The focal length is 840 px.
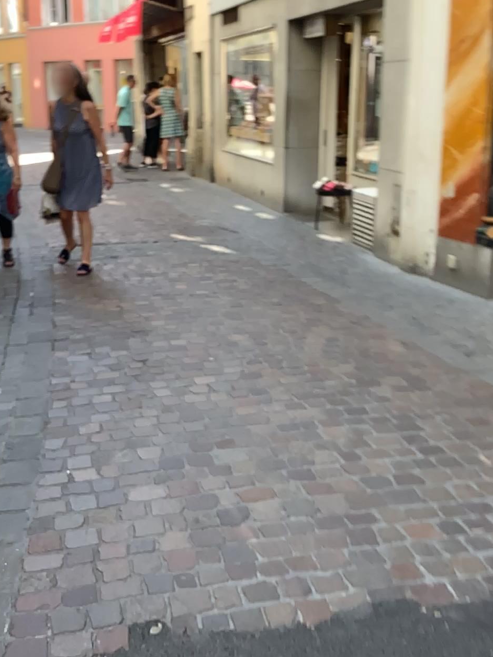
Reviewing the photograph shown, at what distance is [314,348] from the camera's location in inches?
185

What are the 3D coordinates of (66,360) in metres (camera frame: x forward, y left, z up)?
(4.52, 0.96, -0.17)

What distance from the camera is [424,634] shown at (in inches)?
87.7

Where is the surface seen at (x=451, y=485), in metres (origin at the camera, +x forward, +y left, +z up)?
(3.09, -0.74, -0.57)

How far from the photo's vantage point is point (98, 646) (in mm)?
2187

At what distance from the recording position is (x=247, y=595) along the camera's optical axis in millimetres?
2406

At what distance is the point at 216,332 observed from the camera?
4982mm

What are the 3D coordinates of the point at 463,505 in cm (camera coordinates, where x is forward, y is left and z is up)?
(294, -74, -61)

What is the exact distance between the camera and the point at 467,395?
405 cm

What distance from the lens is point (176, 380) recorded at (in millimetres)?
4192

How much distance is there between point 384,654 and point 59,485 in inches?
55.3

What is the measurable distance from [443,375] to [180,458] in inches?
65.0

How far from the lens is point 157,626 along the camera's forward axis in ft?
7.44

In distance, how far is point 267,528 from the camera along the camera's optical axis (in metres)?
2.76
